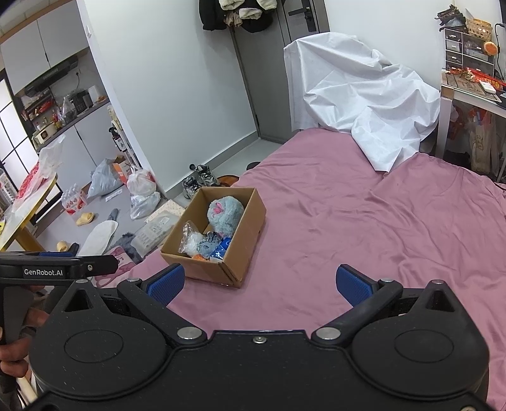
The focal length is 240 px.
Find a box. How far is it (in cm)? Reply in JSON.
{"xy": [236, 253], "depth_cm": 41.3}
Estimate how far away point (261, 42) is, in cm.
125.0
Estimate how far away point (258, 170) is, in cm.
70.5
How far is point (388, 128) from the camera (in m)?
0.696
